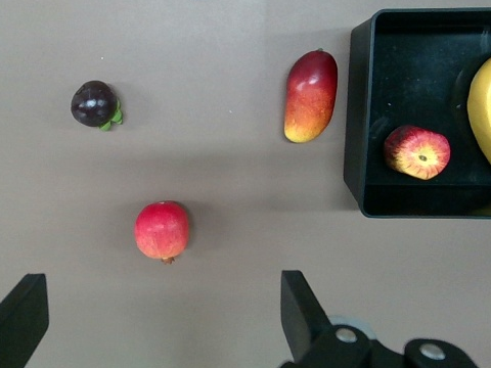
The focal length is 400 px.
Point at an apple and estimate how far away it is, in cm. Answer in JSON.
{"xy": [417, 152], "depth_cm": 48.7}
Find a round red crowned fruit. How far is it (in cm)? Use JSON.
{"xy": [161, 230], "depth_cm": 52.8}
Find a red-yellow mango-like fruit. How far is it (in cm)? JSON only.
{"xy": [312, 94], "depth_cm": 49.2}
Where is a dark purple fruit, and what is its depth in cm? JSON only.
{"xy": [95, 102], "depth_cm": 51.4}
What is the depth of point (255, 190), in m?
0.57
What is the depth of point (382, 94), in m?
0.54
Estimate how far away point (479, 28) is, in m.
0.52
